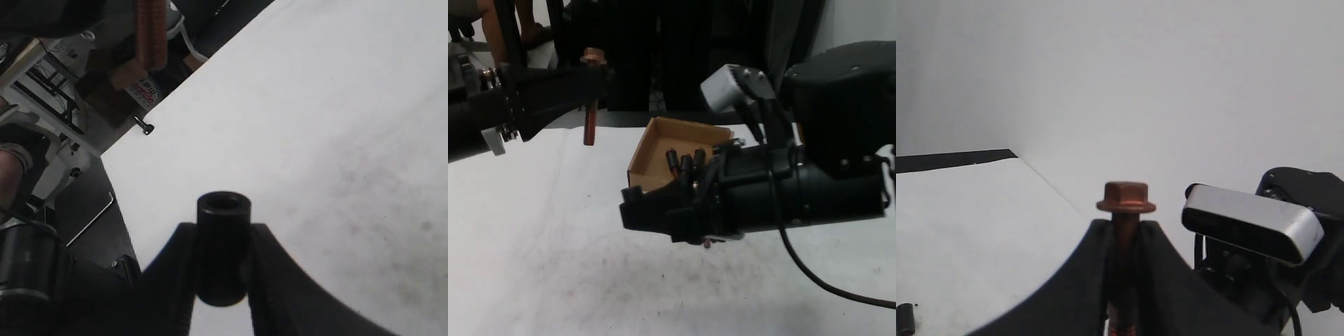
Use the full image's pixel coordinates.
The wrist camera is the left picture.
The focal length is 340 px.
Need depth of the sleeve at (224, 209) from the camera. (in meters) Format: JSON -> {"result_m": 0.105}
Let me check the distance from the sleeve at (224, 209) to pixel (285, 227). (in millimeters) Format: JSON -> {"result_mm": 298}
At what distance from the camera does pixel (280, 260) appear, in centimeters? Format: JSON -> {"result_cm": 9.1}
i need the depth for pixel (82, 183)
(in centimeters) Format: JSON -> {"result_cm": 67.2}
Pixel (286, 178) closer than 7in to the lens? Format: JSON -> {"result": false}
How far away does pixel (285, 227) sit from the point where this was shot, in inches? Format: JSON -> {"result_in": 15.3}
